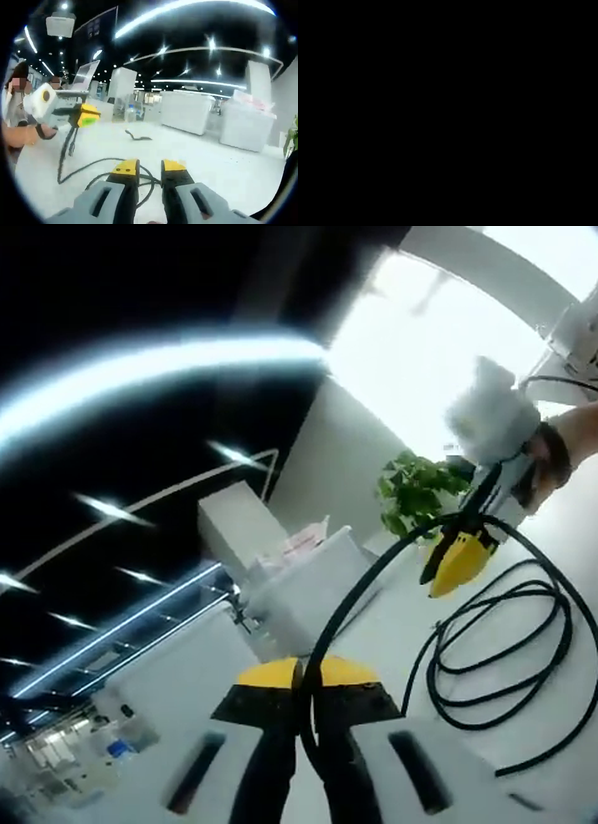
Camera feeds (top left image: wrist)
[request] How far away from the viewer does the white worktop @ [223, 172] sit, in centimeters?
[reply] 20.0 cm
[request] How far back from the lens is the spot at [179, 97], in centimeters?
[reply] 67.3 cm
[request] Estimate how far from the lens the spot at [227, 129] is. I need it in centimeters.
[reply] 44.1 cm
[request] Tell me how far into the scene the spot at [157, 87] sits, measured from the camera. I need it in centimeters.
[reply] 532.1 cm
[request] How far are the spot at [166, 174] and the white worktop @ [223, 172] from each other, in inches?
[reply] 10.6 in
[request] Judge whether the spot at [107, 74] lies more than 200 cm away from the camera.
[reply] yes
